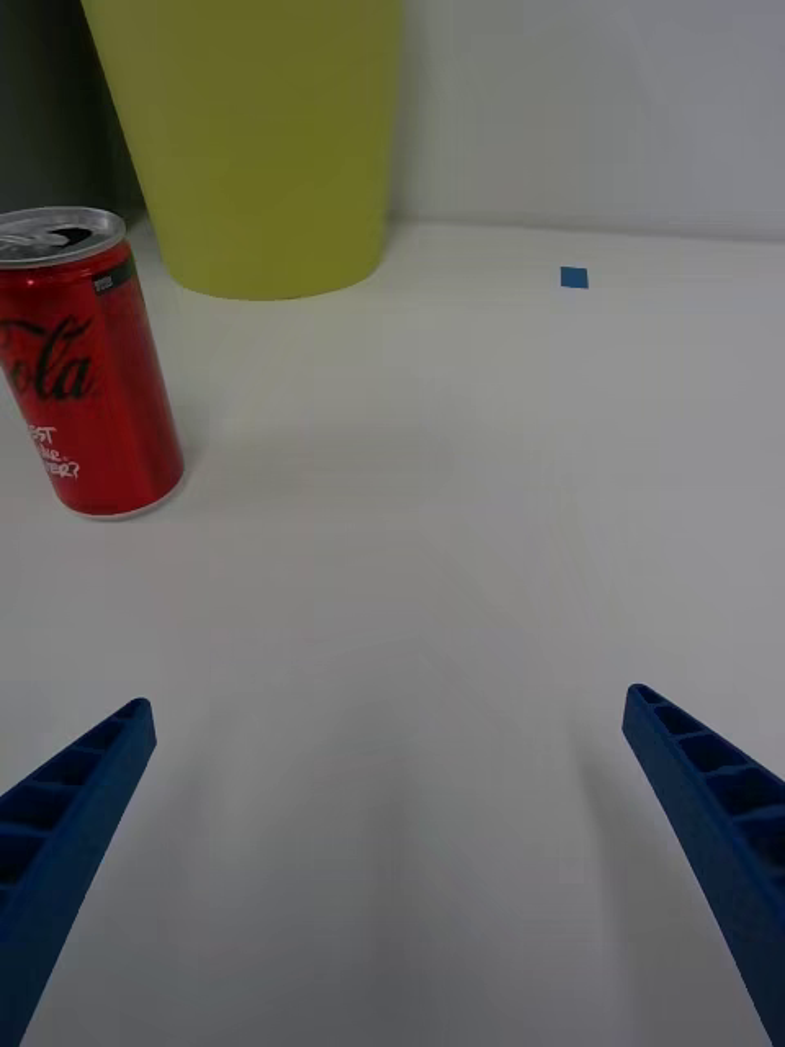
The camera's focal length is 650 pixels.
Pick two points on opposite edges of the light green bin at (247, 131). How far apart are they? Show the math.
Actual span ≈ 16.0 cm
Opposite edges: (130, 150), (391, 150)
Span in the image = 391 − 130 = 261 px
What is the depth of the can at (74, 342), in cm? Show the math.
Actual span ≈ 11.1 cm
Opposite edges: (41, 208), (117, 516)
Span in the image = √((117 − 41)² + (516 − 208)²) = 317 px
Depth = focal length × actual span ÷ span in the image = 650 × 11.1 ÷ 317 = 22.8 cm
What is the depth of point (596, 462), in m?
0.29
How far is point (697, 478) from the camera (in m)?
0.28
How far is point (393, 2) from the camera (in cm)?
34.8
